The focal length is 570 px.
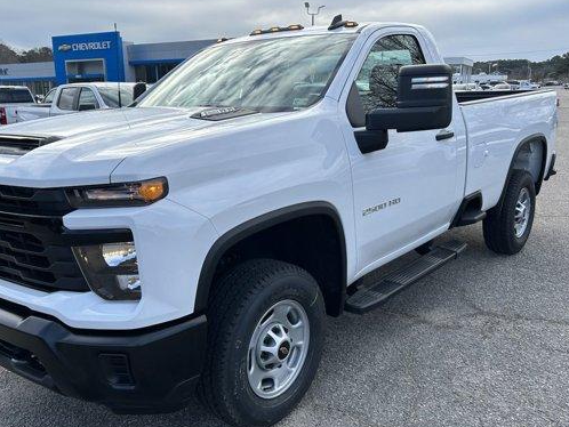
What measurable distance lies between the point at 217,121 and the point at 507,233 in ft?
12.1

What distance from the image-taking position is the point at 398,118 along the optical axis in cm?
296

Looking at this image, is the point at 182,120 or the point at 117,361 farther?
the point at 182,120

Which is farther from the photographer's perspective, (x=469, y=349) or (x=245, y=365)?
(x=469, y=349)

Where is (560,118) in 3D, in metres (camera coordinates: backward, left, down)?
(-26.63, -12.46, -4.31)

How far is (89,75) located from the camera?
135ft

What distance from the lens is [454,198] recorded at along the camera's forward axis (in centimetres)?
437

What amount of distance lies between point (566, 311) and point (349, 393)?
2136 millimetres

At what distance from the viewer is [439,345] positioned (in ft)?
12.8

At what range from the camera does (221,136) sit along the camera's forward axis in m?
2.50

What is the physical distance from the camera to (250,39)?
423 centimetres

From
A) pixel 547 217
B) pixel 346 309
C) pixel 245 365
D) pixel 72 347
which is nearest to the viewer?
pixel 72 347

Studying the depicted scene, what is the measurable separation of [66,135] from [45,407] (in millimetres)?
1580

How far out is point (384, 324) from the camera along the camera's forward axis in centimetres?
423

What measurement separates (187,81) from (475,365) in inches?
106

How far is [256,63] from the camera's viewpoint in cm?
374

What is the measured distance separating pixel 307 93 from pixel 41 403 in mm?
2342

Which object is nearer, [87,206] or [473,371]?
[87,206]

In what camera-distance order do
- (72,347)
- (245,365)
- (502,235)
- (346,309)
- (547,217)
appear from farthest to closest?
(547,217)
(502,235)
(346,309)
(245,365)
(72,347)

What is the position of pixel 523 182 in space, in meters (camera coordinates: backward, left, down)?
(-5.57, -2.27, -0.30)

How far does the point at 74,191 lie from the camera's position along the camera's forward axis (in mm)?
2197

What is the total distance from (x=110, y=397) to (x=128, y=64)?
51624 millimetres

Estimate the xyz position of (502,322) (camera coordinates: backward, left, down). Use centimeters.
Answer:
(-426, -159, 80)
